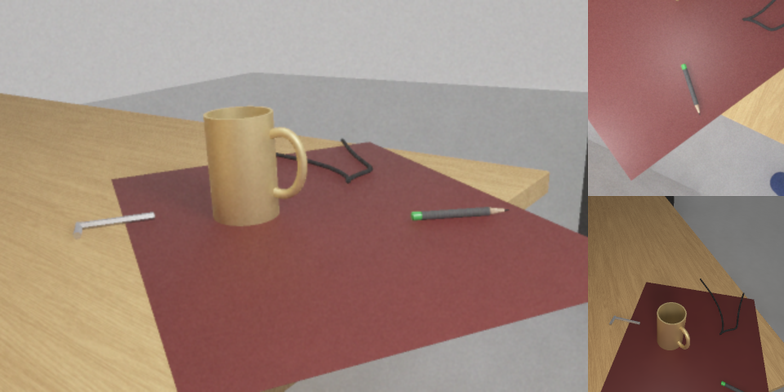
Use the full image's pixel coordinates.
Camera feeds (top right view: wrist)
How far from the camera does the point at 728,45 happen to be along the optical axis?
19.63 inches

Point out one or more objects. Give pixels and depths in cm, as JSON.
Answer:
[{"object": "pen", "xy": [690, 87], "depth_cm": 48.9}]

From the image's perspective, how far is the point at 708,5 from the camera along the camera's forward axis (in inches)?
19.65

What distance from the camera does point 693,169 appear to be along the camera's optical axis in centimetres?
111.1

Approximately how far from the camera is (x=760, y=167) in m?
1.11

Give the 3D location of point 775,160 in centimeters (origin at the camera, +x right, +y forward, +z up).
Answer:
(37.0, 111.2, -25.6)

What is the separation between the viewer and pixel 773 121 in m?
0.50

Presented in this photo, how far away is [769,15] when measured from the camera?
49.9 centimetres

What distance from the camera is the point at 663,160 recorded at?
111.0cm

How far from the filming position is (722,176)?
111.1 cm
